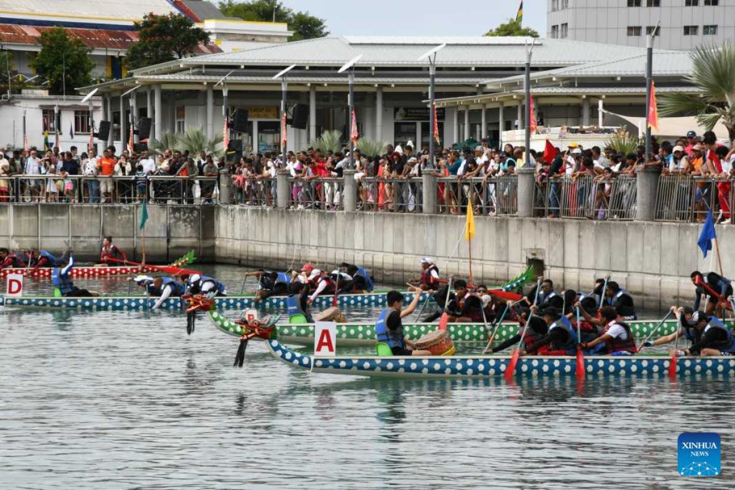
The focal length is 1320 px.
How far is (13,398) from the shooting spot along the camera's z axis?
77.8 feet

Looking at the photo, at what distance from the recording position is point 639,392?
23.8 metres

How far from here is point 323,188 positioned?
1777 inches

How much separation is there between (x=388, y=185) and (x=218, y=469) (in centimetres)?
2380

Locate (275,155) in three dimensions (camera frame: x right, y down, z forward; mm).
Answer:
(-4053, -3959, 58250)

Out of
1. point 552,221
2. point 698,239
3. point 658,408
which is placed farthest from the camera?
point 552,221

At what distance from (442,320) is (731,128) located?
8448 mm

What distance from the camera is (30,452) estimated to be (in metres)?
19.4

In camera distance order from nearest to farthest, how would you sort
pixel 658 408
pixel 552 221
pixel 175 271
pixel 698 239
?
pixel 658 408, pixel 698 239, pixel 552 221, pixel 175 271

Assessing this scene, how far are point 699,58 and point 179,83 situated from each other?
37026 mm

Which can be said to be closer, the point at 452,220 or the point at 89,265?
the point at 452,220

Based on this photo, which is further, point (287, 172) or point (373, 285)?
point (287, 172)

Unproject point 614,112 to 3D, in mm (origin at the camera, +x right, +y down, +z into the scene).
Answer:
(10230, -5496, 54719)

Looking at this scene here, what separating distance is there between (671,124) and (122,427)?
70.9 feet

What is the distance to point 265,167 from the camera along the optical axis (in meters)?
49.2

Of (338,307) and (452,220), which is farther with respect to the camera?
(452,220)

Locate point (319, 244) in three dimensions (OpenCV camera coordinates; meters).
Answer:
(-1.65, -0.01, 45.56)

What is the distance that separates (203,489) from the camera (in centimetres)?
1734

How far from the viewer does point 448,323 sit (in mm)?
29797

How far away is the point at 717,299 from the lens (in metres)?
26.1

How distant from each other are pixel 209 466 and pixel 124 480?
1307 millimetres

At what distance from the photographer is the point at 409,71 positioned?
65125 millimetres

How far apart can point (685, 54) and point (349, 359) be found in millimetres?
37332
